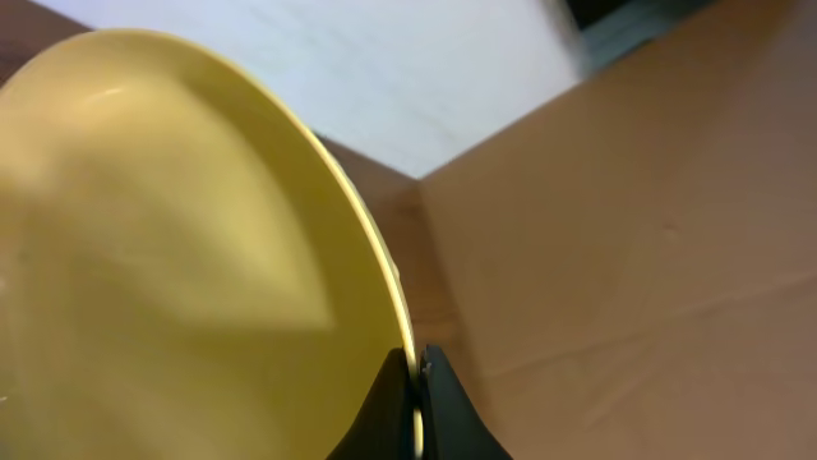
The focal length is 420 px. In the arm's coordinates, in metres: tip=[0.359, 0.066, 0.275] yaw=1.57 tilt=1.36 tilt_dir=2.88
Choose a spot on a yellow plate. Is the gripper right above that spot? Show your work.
Yellow plate: at (193, 257)
Spot straight below the gripper: (232, 446)
Error right in the picture ~ -0.039 m
Error up in the picture ~ 0.041 m
Picture right, in the arm's axes = (cos(yaw), sin(yaw)) = (cos(1.57), sin(1.57)) = (0.001, 1.000)
Picture up, in the arm's axes = (-sin(yaw), cos(yaw)) = (-1.000, 0.001)
Move = error right * picture right + error up * picture up = -0.039 * (0.001, 1.000) + 0.041 * (-1.000, 0.001) = (-0.041, -0.039) m
New position = tip + move = (0.359, 0.066) + (-0.041, -0.039) = (0.318, 0.027) m
Length of the move = sqrt((-0.041)**2 + (-0.039)**2) = 0.057 m
Lined up (within 0.02 m)? 0.057 >= 0.02, so no
